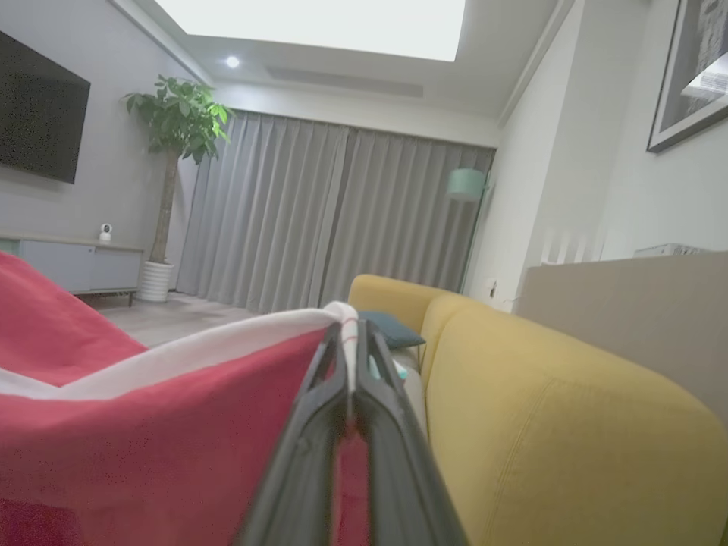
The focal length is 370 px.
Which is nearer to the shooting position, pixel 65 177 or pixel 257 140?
pixel 65 177

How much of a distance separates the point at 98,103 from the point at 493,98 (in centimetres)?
313.5

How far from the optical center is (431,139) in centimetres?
377.3

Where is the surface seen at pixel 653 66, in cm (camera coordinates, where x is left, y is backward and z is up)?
(-116.6, -156.6, 83.4)

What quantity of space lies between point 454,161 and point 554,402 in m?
3.588

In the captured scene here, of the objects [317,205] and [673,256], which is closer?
[673,256]

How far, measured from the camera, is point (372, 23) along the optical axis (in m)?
2.663

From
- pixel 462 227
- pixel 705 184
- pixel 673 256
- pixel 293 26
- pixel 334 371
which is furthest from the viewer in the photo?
pixel 462 227

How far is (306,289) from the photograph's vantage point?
3.902m

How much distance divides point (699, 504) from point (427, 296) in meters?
2.400

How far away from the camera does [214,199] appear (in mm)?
4034

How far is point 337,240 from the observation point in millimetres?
3908

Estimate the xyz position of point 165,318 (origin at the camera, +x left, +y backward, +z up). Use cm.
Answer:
(156.3, -285.5, -36.0)

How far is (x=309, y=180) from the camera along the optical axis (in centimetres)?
391.9

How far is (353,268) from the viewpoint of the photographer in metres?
3.879

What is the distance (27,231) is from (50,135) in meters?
0.649

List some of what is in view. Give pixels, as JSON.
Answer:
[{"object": "garment", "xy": [52, 440]}]

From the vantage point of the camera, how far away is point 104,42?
269.1 cm
